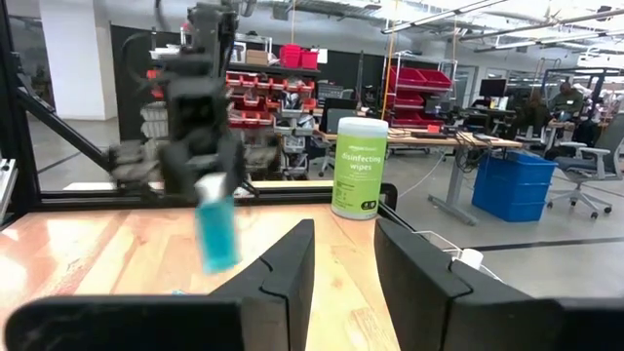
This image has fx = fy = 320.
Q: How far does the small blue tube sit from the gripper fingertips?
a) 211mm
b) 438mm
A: a
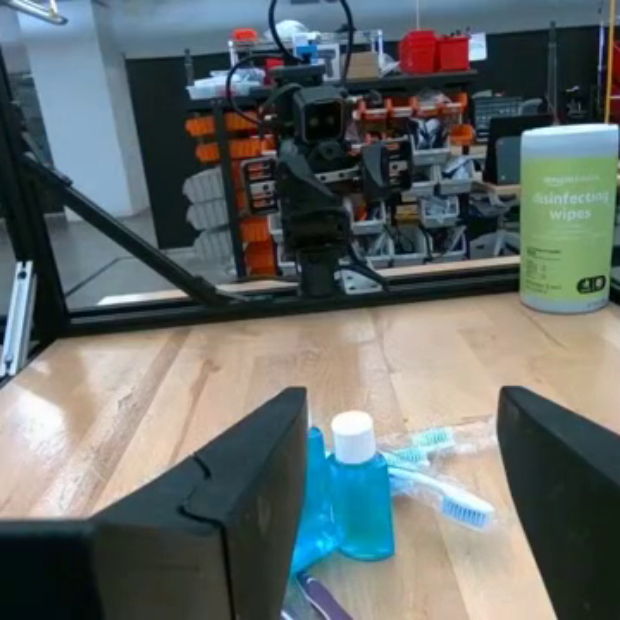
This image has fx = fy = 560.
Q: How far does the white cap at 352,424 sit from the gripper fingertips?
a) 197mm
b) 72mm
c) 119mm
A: a
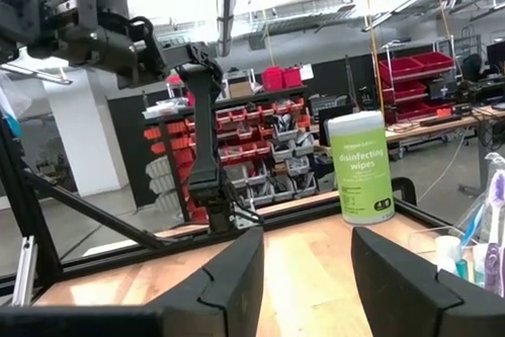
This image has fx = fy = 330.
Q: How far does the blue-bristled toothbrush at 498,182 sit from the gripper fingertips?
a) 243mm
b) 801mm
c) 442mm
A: a
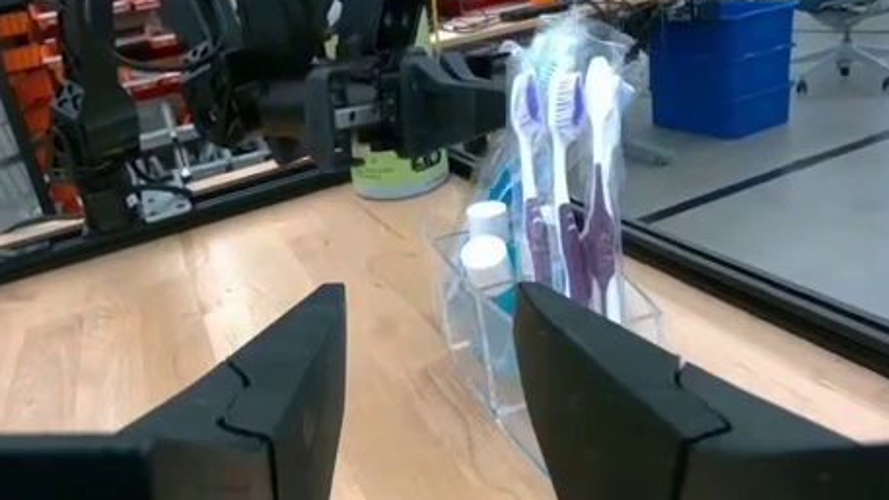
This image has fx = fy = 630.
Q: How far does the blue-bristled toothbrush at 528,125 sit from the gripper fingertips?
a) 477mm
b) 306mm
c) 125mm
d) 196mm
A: d
